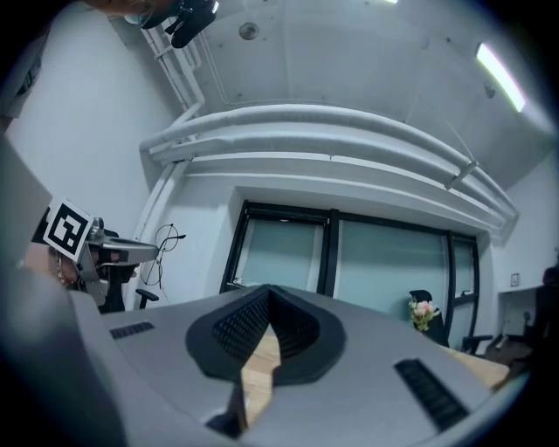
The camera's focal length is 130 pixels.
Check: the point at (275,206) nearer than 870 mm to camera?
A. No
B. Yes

A

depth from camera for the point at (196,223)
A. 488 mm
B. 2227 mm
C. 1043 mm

C

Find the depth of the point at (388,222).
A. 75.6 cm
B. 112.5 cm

B

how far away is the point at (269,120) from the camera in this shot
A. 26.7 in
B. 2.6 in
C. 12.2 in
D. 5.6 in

A

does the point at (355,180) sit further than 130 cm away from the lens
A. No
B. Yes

A

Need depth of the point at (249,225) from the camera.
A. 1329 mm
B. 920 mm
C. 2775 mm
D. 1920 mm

A

